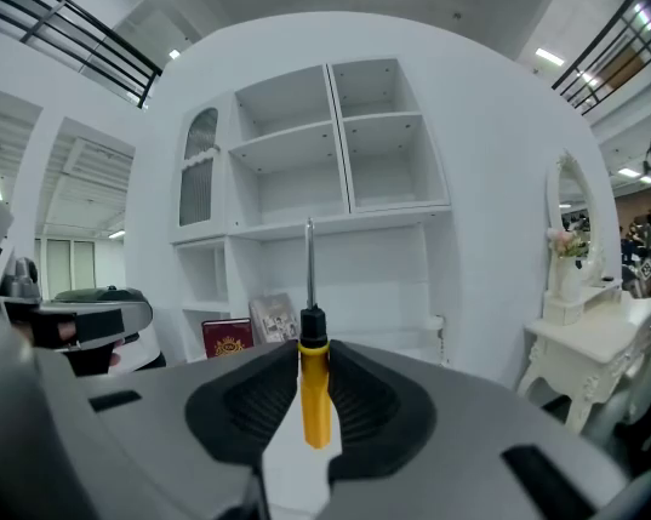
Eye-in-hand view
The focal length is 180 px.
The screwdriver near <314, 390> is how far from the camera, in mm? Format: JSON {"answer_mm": 105}
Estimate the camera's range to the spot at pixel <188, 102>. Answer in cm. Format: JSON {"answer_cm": 85.7}
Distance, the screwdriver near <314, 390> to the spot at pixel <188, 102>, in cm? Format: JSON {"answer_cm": 174.8}
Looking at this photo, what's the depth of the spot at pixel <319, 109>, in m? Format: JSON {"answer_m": 0.735}
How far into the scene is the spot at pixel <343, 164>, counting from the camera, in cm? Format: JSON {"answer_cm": 49.5}
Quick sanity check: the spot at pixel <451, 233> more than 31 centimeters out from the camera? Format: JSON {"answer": true}
